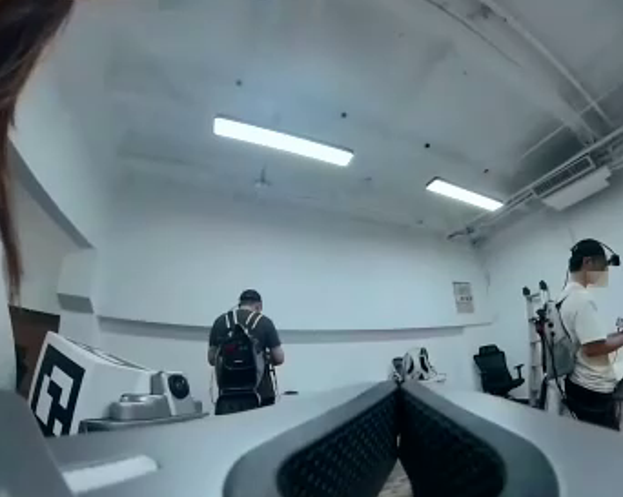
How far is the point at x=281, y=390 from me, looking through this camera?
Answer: Around 2807 mm.
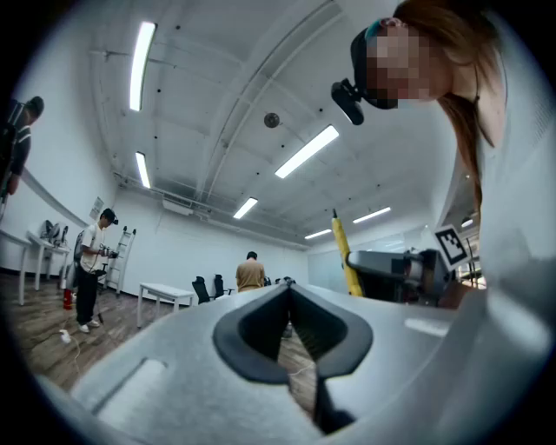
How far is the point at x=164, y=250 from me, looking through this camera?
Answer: Around 2736 mm.
